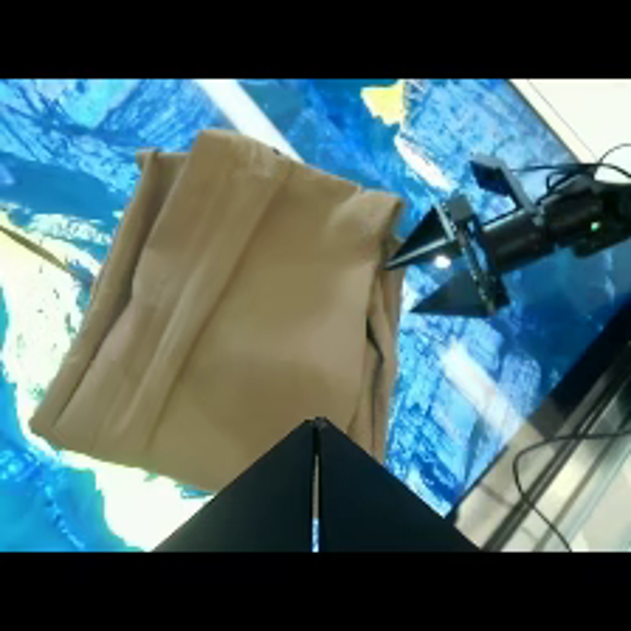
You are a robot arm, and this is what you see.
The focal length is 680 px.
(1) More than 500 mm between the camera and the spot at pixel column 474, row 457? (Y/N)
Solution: Y
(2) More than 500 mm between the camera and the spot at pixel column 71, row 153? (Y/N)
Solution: Y
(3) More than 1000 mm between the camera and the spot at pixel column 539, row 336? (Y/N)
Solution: N
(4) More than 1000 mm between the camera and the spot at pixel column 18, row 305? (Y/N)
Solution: N
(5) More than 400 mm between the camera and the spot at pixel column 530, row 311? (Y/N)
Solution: Y
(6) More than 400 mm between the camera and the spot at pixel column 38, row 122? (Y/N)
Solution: Y
